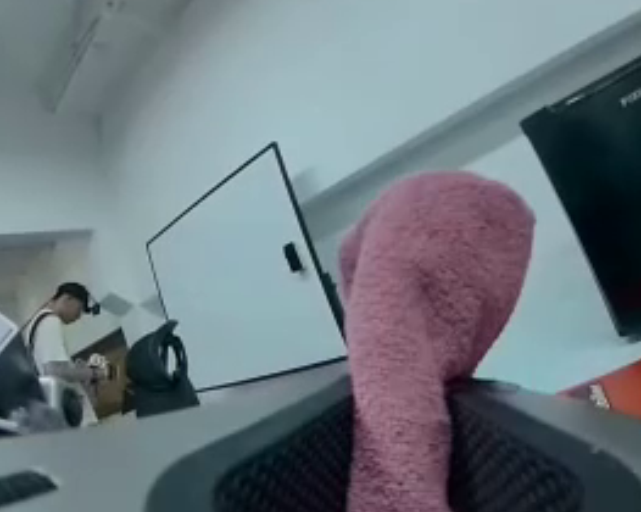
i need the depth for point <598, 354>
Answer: 0.56m
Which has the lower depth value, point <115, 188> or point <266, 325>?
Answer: Point <266, 325>
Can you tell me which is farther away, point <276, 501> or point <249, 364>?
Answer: Point <249, 364>
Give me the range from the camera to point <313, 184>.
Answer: 1.49m
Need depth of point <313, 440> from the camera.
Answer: 0.08m
